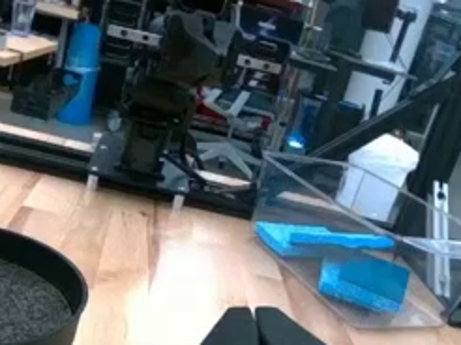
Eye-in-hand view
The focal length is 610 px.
The longest side of the blue sponge seen at x=366, y=282 is approximately 8 centimetres.
